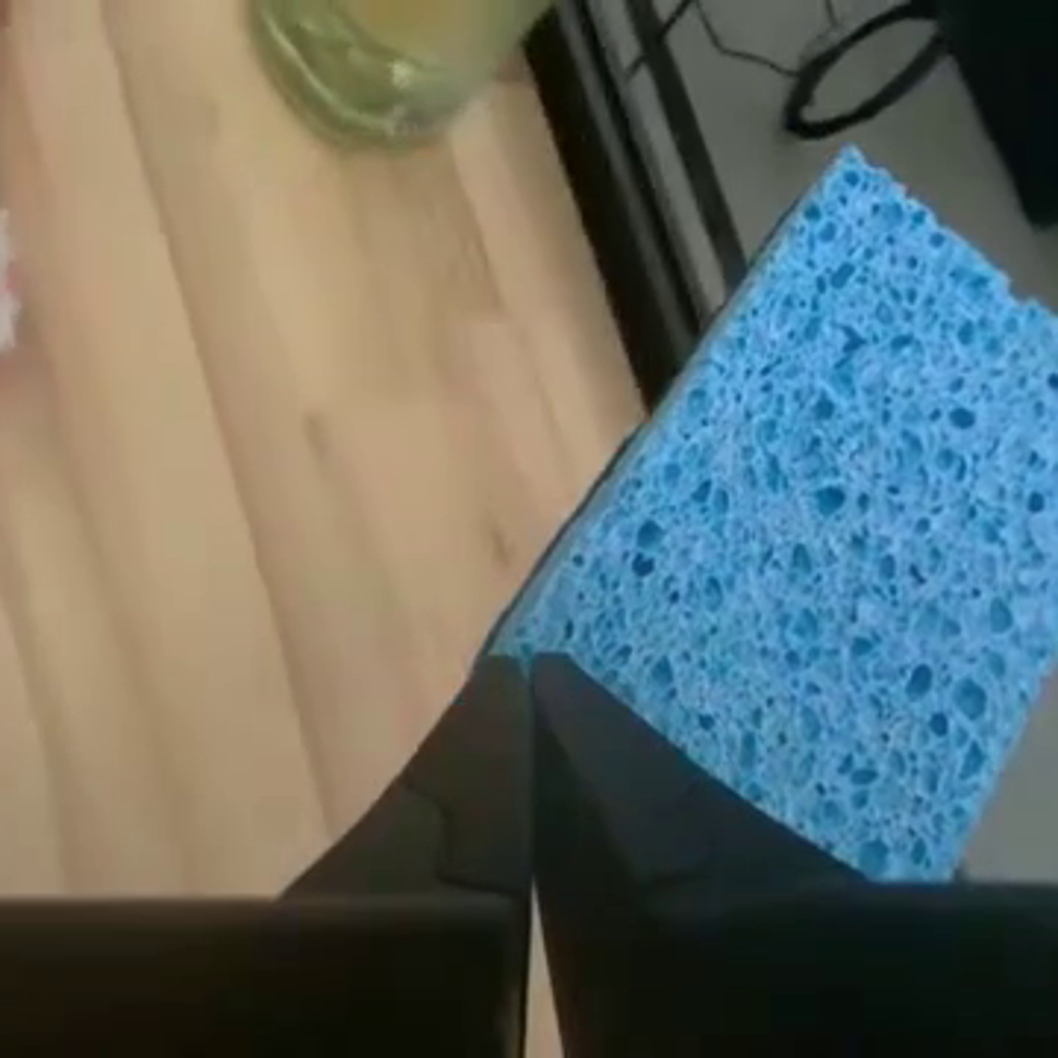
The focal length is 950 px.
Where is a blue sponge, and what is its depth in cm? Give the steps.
Position in the image: (815, 574)
Endpoints: (667, 396), (1056, 656)
Size in the image = √((1056 - 667)² + (656 - 396)²) = 468 px
Physical size ≈ 6.0 cm
Depth = focal length · physical size / size in the image = 950 · 6.0 / 468 = 12.2 cm
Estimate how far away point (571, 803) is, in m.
0.078
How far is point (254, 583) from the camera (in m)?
0.220
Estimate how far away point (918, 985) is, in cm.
3.5
